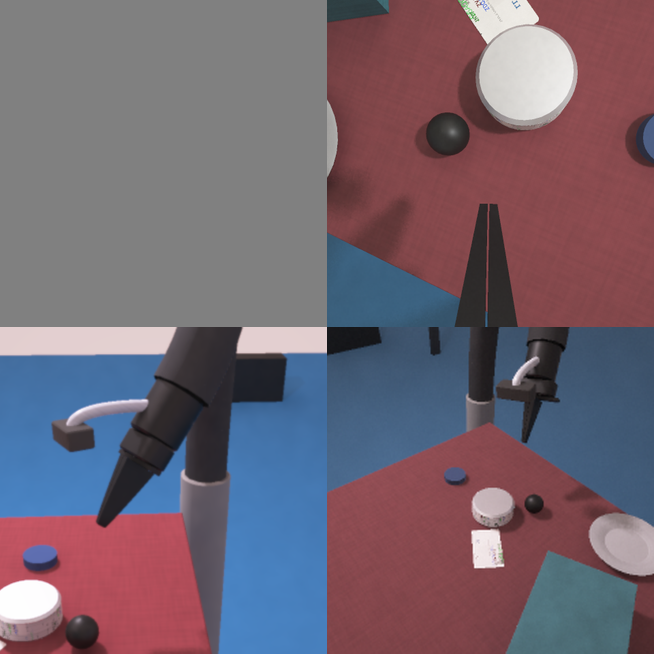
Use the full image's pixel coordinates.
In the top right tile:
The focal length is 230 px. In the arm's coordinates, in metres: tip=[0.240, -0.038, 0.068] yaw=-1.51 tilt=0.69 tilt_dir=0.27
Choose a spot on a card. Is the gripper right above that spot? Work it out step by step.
Card: at (498, 15)
Going straight down, the gripper lands at: (509, 184)
Error right in the picture ≈ -0.015 m
Error up in the picture ≈ 0.166 m
Picture right, in the arm's axes = (cos(yaw), sin(yaw)) = (cos(-1.51), sin(-1.51)) = (0.061, -0.998)
Picture up, in the arm's axes = (-sin(yaw), cos(yaw)) = (0.998, 0.061)
Move = error right × picture right + error up × picture up = -0.015 × (0.061, -0.998) + 0.166 × (0.998, 0.061) = (0.165, 0.025) m
Target = tip + move = (0.240, -0.038) + (0.165, 0.025) = (0.405, -0.013) m
Distance to move = √(0.165² + 0.025²) = 0.167 m
Lined up (within 0.02 m)? 0.167 ≥ 0.02, so no
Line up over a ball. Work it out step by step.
Ball: at (448, 133)
Going straight down, the gripper lands at: (509, 184)
Error right in the picture ≈ -0.050 m
Error up in the picture ≈ 0.045 m
Picture right, in the arm's axes = (cos(yaw), sin(yaw)) = (cos(-1.51), sin(-1.51)) = (0.061, -0.998)
Picture up, in the arm's axes = (-sin(yaw), cos(yaw)) = (0.998, 0.061)
Move = error right × picture right + error up × picture up = -0.050 × (0.061, -0.998) + 0.045 × (0.998, 0.061) = (0.042, 0.053) m
Target = tip + move = (0.240, -0.038) + (0.042, 0.053) = (0.282, 0.015) m
Distance to move = √(0.042² + 0.053²) = 0.068 m
Lined up to begin with (within 0.02 m)? 0.068 ≥ 0.02, so no
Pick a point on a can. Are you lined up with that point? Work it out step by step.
Can: at (526, 76)
Going straight down, the gripper lands at: (509, 184)
Error right in the picture ≈ 0.015 m
Error up in the picture ≈ 0.092 m
Picture right, in the arm's axes = (cos(yaw), sin(yaw)) = (cos(-1.51), sin(-1.51)) = (0.061, -0.998)
Picture up, in the arm's axes = (-sin(yaw), cos(yaw)) = (0.998, 0.061)
Move = error right × picture right + error up × picture up = 0.015 × (0.061, -0.998) + 0.092 × (0.998, 0.061) = (0.093, -0.009) m
Target = tip + move = (0.240, -0.038) + (0.093, -0.009) = (0.333, -0.047) m
Distance to move = √(0.093² + (-0.009)²) = 0.093 m
Lined up (within 0.02 m)? 0.093 ≥ 0.02, so no
